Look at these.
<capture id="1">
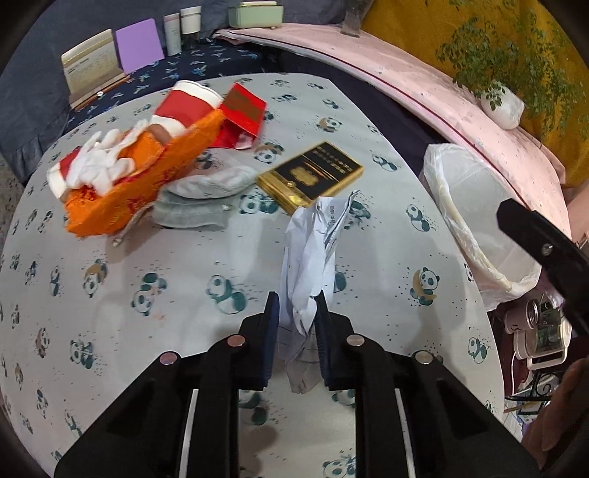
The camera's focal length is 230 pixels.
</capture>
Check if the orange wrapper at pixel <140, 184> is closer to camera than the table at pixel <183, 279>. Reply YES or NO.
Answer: YES.
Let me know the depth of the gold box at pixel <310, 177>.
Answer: Around 196mm.
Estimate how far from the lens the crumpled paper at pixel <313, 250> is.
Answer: Around 110mm.
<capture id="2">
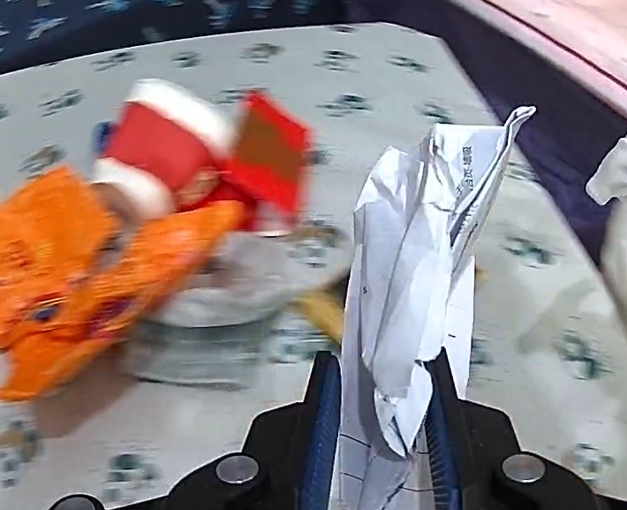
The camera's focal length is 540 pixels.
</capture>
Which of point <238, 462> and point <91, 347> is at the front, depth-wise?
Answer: Point <238, 462>.
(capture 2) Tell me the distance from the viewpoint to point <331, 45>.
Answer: Around 479mm.
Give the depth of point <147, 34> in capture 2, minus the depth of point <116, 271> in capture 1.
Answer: 499mm.
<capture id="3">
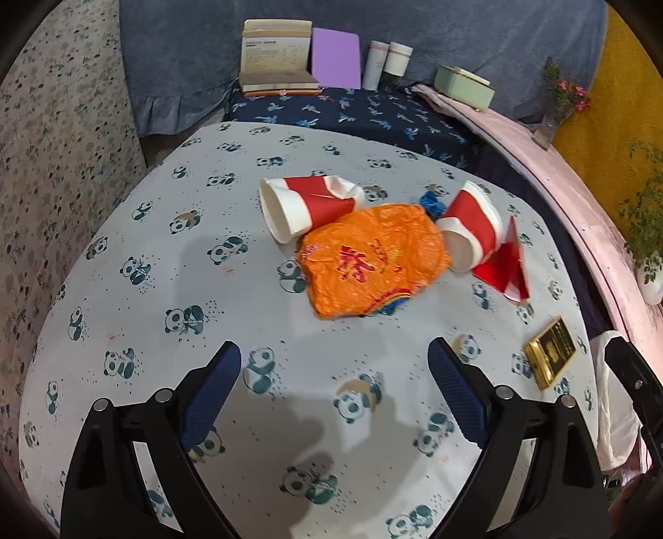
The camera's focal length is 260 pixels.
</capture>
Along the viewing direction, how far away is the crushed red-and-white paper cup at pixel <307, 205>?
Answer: Around 199mm.
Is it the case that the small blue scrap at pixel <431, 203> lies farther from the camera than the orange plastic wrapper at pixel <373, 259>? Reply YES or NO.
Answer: YES.
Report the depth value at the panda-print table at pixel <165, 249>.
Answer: Around 202mm.
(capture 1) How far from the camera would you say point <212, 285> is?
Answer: Around 155mm.
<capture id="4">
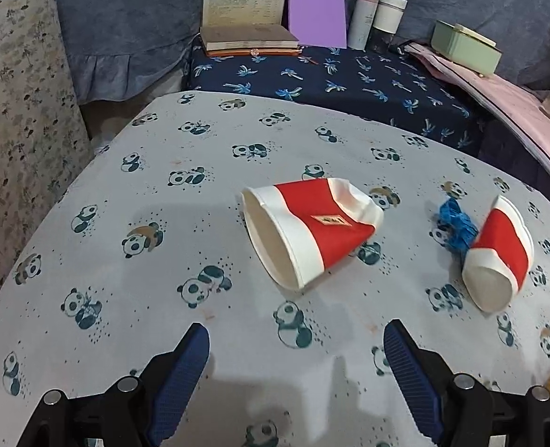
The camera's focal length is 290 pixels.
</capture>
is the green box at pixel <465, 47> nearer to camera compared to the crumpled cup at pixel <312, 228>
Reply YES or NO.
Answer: NO.
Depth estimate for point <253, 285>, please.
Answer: Around 192mm.
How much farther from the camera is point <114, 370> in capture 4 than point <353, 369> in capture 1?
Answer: 76mm.
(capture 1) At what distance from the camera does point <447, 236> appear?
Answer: Around 196mm.
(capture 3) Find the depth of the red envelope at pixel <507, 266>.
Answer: Around 229mm.
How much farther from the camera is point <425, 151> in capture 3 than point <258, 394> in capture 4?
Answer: 452mm.
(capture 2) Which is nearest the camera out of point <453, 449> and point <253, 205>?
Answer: Point <453, 449>.
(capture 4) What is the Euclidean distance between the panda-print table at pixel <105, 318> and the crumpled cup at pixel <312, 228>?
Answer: Around 151mm.
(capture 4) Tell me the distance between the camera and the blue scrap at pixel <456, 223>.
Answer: Around 224mm.
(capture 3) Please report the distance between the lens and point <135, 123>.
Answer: Around 471mm.
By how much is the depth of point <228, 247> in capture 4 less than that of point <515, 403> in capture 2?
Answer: 53mm.
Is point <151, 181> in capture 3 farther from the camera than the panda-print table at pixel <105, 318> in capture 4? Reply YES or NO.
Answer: YES.
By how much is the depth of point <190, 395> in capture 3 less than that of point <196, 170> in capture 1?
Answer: 140mm.
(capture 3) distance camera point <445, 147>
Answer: Around 606mm.
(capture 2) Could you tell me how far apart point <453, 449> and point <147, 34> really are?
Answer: Around 690mm.
